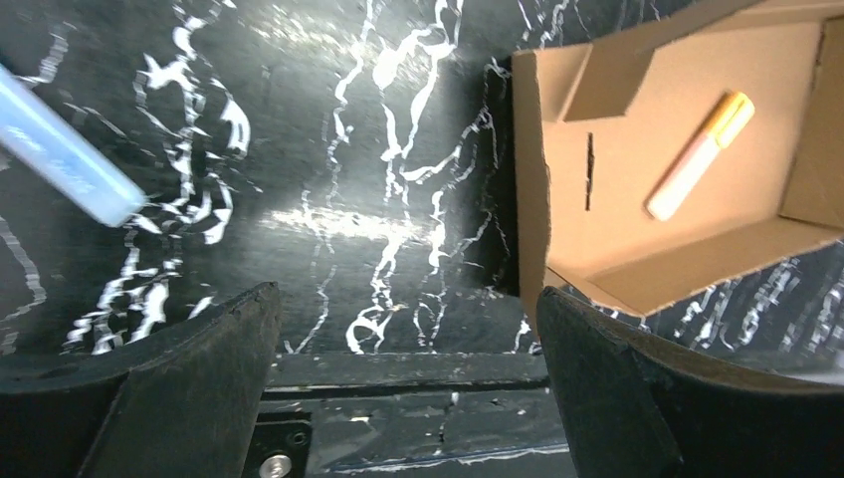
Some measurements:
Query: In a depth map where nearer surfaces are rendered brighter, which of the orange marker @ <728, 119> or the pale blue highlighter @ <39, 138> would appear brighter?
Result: the pale blue highlighter
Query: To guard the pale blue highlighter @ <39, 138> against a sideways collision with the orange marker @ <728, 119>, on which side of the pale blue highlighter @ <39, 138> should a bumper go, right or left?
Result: right
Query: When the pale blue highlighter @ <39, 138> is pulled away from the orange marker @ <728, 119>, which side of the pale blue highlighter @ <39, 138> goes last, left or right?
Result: right
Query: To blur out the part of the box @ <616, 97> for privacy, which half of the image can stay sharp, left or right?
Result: left
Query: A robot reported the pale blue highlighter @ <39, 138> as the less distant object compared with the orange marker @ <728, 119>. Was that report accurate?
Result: yes
